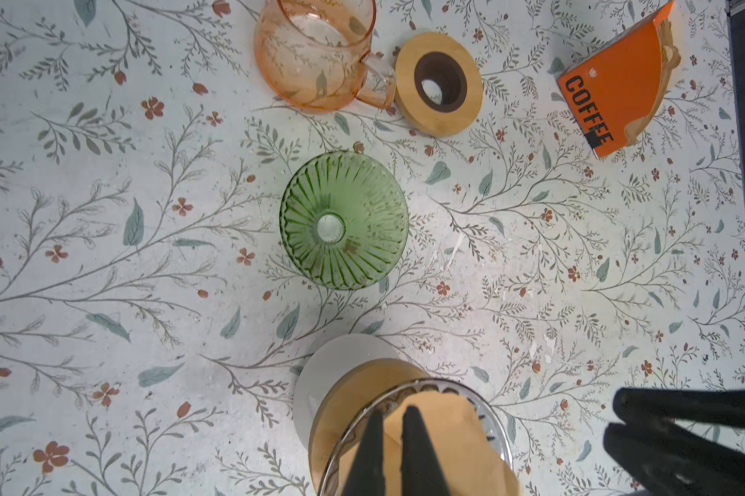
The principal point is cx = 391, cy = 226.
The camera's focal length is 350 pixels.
How far is the orange packet from the fingertips along the camera's axes (x right, y down, z forward)? Express x, y, z in cm as the signed offset from the fingertips to it.
=> (25.0, -20.8, 29.8)
Describe the filter's position with the gripper's fingertips as the reference point: three values x, y, z in cm, camera axes x right, y down, z forward.
=> (3.1, 4.9, 8.7)
